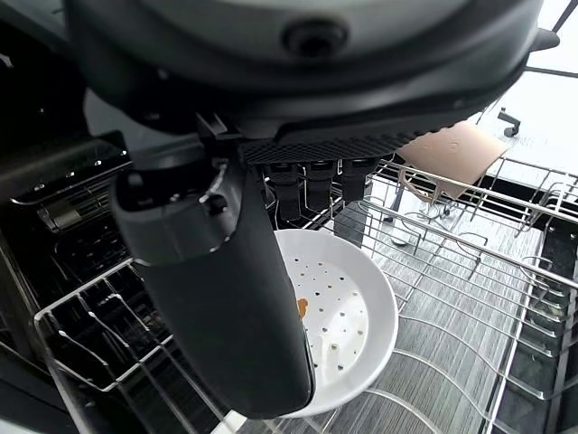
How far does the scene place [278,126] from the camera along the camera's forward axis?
0.189 feet

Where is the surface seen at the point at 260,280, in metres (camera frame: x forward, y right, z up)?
(0.070, -0.007, -0.014)

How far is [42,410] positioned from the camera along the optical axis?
0.192m

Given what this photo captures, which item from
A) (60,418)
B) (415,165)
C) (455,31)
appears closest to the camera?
(455,31)

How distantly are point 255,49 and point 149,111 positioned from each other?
0.023 meters

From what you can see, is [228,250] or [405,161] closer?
[228,250]

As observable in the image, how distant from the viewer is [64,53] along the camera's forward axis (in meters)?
0.072

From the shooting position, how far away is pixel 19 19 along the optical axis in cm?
6.7

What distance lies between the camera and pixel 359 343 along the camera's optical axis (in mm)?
249

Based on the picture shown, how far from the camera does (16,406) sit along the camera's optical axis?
18.3 cm

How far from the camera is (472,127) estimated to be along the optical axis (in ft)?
1.000

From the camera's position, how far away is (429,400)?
261 mm

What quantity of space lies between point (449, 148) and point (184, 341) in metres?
0.333

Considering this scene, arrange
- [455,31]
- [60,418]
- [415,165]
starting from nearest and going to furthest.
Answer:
[455,31], [60,418], [415,165]

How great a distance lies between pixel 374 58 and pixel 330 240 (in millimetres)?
266

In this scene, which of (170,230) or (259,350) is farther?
(259,350)

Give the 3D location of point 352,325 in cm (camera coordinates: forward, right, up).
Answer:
(26.3, 6.3, -9.5)

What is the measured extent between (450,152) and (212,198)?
32.5 centimetres

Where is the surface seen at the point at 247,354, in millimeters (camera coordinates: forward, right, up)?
(76, -11, -36)

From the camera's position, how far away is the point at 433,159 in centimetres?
31.1

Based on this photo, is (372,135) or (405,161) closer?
(372,135)

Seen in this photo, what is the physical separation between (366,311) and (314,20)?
26.4cm

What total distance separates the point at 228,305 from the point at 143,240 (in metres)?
0.025
